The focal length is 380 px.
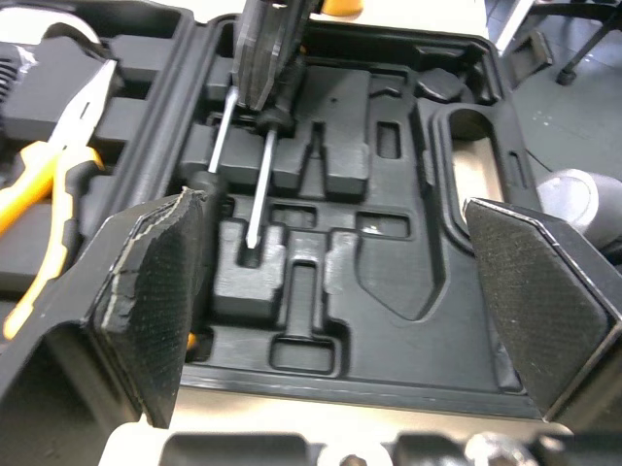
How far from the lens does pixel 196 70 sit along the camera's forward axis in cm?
20.7

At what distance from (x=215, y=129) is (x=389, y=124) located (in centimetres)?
9.9

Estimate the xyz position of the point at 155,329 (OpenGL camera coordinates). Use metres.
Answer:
(-0.027, -0.017, -0.065)

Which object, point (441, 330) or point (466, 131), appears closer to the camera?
point (441, 330)

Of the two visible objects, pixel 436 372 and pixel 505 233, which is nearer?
pixel 505 233

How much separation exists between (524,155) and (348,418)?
6.18 inches

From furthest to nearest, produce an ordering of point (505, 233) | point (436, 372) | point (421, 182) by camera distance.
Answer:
point (421, 182) → point (436, 372) → point (505, 233)

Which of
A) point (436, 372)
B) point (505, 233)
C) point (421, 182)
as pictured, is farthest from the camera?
point (421, 182)

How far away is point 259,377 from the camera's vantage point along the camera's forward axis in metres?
0.135

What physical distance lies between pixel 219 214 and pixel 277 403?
0.269 feet

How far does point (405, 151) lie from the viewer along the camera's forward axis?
209mm

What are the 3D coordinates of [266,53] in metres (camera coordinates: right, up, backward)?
(-0.021, 0.083, -0.177)

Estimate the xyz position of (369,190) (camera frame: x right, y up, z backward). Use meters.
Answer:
(0.029, 0.021, -0.194)

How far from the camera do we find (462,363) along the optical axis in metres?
0.144

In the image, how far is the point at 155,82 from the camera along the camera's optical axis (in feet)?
0.653

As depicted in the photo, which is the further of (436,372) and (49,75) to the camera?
(49,75)

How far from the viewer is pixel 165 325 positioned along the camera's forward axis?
0.069 metres

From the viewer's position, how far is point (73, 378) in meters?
0.054

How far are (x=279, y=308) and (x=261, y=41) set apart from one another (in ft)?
0.394

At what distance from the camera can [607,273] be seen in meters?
0.061

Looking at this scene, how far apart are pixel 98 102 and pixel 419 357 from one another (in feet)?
0.634

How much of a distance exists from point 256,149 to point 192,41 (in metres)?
0.087

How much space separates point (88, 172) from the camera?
0.562 ft
